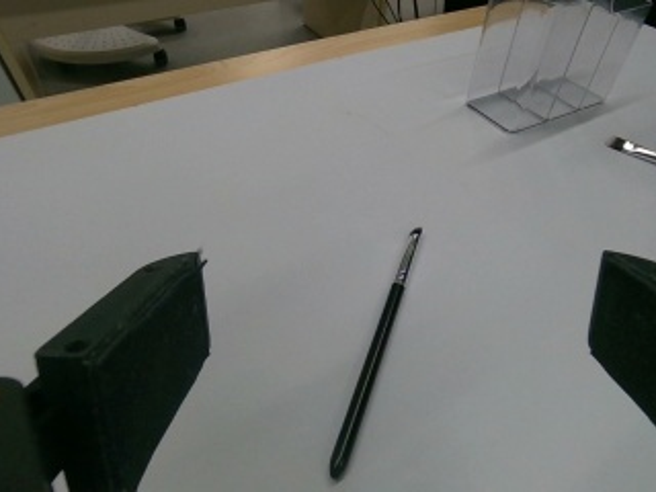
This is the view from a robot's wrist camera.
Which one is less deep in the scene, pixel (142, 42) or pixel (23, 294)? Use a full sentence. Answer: Between pixel (142, 42) and pixel (23, 294), the one that comes first in depth is pixel (23, 294).
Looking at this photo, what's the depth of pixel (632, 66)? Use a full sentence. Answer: The image puts pixel (632, 66) at a depth of 448 mm.
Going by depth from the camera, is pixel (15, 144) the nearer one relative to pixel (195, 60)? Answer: yes
